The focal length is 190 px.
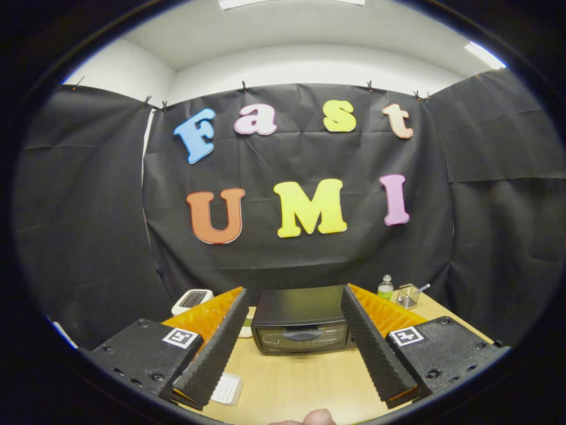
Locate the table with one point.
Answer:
(296,384)

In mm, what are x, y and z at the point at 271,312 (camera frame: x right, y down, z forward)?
(-40, 344, 497)

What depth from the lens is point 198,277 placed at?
923mm

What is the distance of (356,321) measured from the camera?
99mm

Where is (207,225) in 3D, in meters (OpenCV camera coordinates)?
(-0.407, 0.076, 0.962)

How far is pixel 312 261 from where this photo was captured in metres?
0.941

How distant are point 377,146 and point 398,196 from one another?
14.41 inches

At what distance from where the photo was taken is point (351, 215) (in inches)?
37.77

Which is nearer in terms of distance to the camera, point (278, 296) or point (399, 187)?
point (278, 296)

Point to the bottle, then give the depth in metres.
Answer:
(384, 287), 0.599 metres

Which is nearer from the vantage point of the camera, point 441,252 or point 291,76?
point 441,252

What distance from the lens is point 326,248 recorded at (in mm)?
947

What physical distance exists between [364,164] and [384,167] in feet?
0.436

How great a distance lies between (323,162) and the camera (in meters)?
0.983

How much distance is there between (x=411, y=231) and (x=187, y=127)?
5.065 ft

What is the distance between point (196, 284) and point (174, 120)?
3.863ft

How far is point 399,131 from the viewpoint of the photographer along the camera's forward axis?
95.8 centimetres

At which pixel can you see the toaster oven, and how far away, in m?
[302,319], 0.446 m

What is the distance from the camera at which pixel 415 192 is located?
0.934m

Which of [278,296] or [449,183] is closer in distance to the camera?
[278,296]
